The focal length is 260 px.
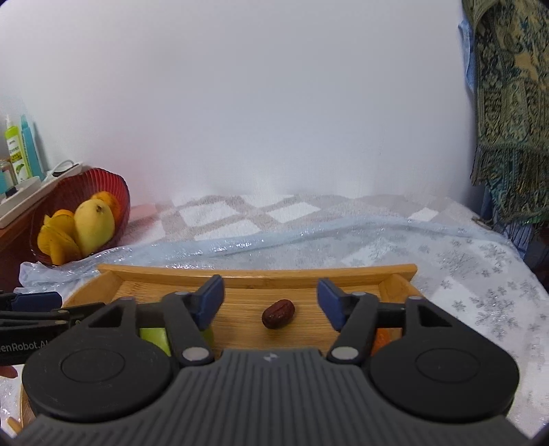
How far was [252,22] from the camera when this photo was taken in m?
0.37

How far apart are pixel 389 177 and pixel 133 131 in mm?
578

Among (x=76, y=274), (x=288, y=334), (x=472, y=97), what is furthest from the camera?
(x=472, y=97)

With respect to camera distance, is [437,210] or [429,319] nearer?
[429,319]

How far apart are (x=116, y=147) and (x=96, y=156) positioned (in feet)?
0.26

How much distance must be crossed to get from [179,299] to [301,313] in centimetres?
16.1

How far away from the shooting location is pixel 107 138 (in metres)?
0.50

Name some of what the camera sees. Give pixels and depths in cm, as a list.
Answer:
- small dark red date (278, 314): 20.9 cm
- pale blue snowflake cloth (480, 273): 24.6 cm

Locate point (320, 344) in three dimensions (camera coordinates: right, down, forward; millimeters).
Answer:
(41, 106, 196)

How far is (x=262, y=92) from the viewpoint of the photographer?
0.44 m

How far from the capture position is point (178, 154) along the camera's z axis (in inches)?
20.43

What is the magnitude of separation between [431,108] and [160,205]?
2.046ft

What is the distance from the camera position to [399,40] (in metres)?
0.36

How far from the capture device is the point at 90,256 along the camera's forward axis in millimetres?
300

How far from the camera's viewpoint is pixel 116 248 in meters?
0.32

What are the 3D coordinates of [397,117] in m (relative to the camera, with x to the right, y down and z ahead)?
(0.251, -0.205, 0.440)

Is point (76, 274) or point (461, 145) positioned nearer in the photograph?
point (76, 274)

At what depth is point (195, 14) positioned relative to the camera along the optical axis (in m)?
0.36
